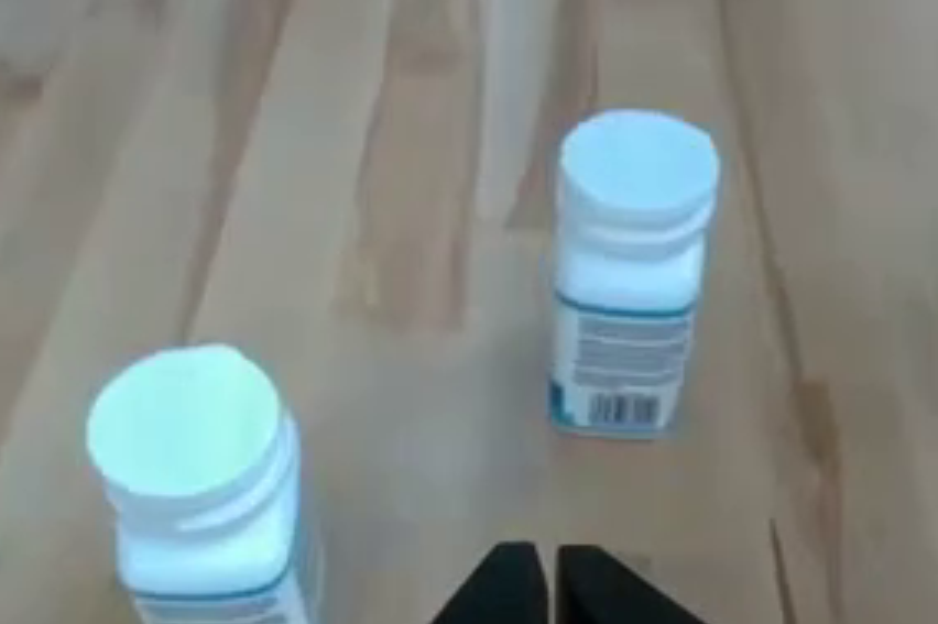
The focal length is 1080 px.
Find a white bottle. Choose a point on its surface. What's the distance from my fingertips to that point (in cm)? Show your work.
Where the fingertips would meet: at (567, 605), depth ≈ 10.9 cm
White bottle: at (196, 447), depth ≈ 21.0 cm
Ahead = object depth - fingertip depth = 21.0 - 10.9 = 10.1 cm
Right of the fingertips ≈ -6.2 cm
Down from the fingertips ≈ -1.3 cm
Distance = √(ahead² + right² + down²) = √(10.1² + (-6.2)² + (-1.3)²) = 11.9 cm
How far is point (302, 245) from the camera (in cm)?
37.1
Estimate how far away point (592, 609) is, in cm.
8.9
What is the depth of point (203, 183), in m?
0.393
